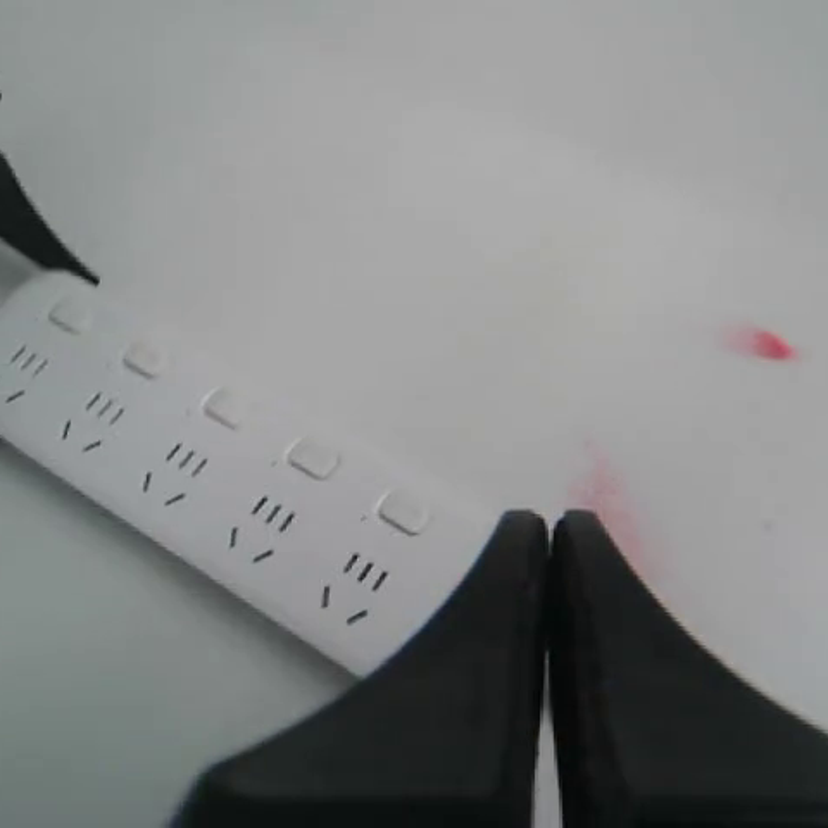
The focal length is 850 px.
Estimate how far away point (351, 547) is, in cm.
29.3
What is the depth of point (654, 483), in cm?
32.8
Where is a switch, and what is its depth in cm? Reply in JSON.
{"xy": [307, 456], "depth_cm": 31.0}
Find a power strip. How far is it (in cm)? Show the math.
Position in the image: (338, 542)
Edge pixels: (170, 549), (256, 396)
Size in the image = √((256 - 170)² + (549 - 396)²) = 176 px
Real size ≈ 6.4 cm
Depth = focal length · real size / size in the image = 850 · 6.4 / 176 = 30.9 cm
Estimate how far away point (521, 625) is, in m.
0.084
